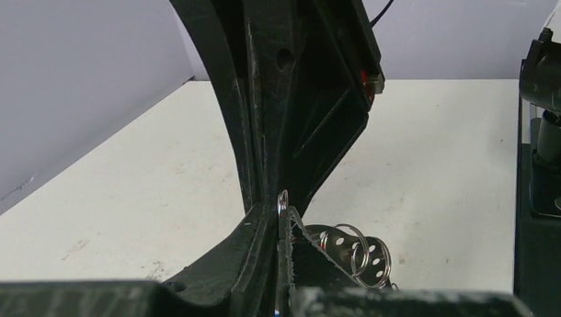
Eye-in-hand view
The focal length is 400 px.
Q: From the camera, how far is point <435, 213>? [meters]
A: Estimated at 0.433 m.
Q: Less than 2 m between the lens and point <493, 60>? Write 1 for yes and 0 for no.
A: 1
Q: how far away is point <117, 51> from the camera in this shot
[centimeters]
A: Close to 83.6 cm.
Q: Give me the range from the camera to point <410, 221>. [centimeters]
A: 43.0 cm or so.
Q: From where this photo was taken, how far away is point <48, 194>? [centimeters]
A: It's 64.7 cm away.
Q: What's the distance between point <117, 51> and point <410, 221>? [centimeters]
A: My estimate is 69.3 cm.
